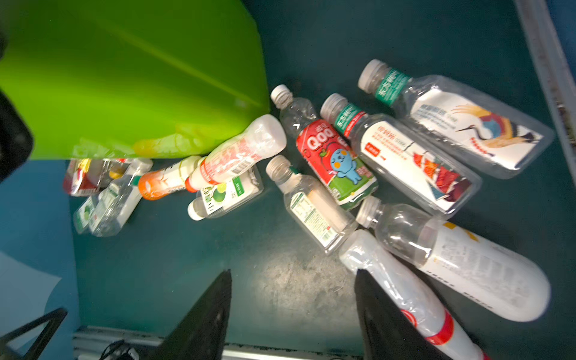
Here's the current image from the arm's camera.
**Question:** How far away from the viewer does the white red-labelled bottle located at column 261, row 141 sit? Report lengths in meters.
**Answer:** Maybe 0.276 meters.

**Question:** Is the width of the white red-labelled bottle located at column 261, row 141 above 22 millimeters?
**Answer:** Yes

